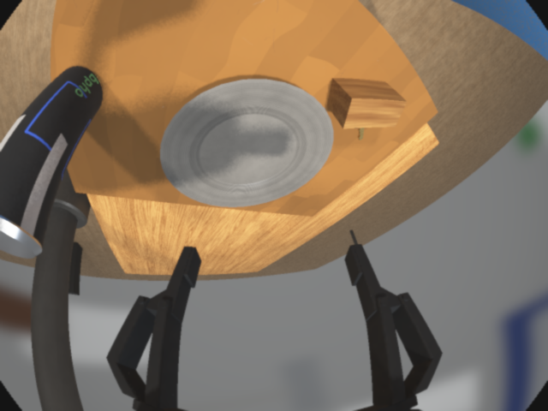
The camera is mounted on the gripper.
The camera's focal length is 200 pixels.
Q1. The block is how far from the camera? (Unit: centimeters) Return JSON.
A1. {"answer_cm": 14.2}

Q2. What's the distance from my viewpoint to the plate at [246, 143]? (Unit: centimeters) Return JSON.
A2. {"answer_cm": 20.2}

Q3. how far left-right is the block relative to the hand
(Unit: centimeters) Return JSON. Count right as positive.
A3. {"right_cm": 7.8}

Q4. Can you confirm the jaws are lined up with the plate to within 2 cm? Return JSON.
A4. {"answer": false}

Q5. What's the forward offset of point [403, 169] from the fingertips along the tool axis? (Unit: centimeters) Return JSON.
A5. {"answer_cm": 22.0}

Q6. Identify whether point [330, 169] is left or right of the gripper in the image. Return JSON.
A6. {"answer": "right"}

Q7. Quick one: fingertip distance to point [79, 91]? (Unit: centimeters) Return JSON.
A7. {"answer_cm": 17.8}

